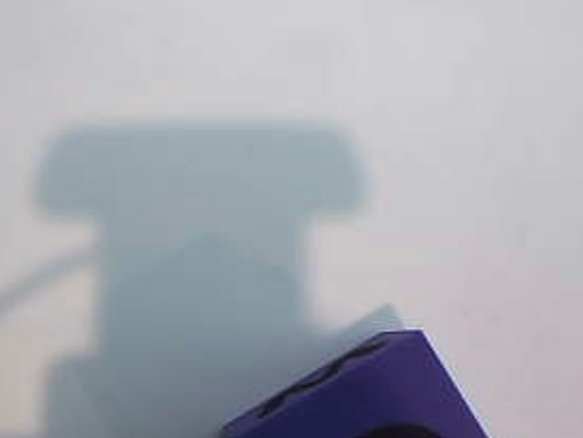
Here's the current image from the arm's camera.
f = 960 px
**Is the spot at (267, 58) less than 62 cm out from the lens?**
Yes

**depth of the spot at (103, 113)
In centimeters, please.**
27.1

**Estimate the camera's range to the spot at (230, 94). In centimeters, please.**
27.4

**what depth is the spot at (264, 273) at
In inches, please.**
10.6

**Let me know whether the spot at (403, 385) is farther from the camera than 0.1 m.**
Yes

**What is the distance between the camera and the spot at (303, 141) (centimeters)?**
27.4

